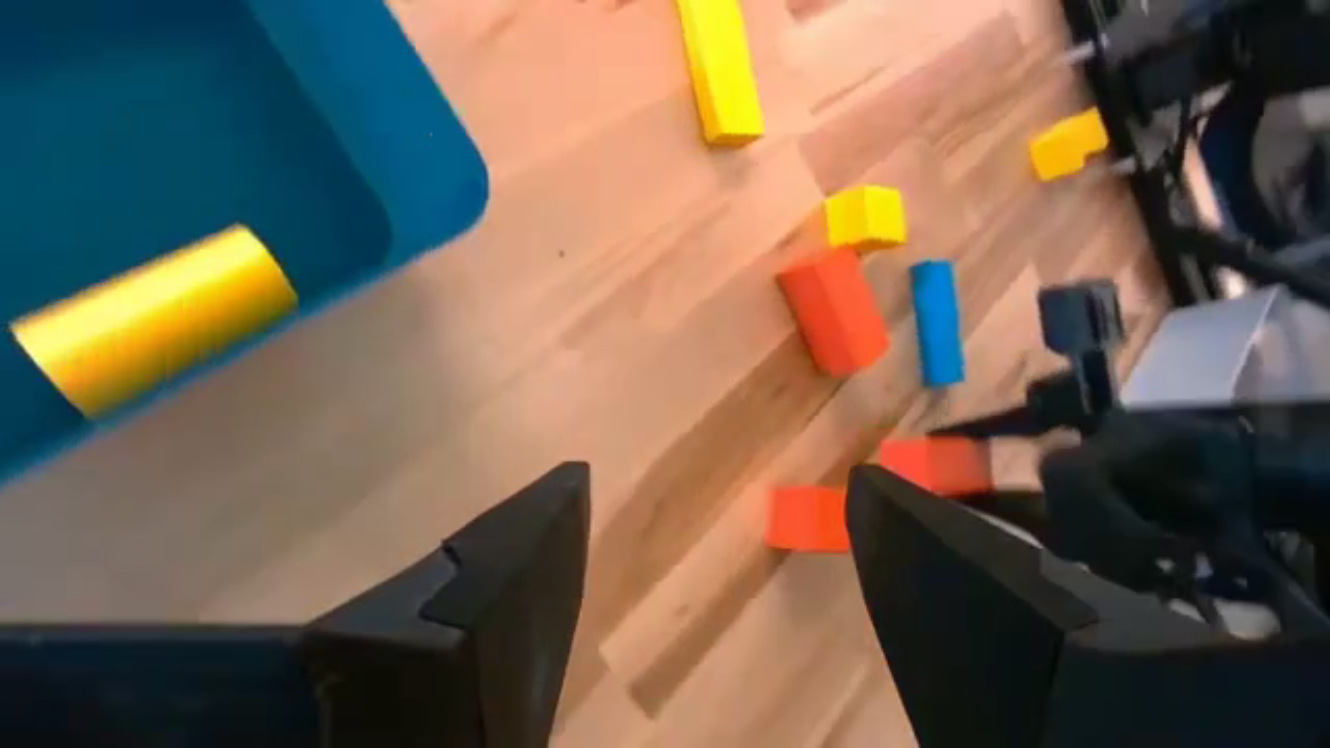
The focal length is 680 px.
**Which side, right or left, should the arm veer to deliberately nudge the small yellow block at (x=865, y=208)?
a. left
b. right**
b. right

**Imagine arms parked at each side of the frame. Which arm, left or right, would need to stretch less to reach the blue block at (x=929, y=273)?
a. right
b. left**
a. right

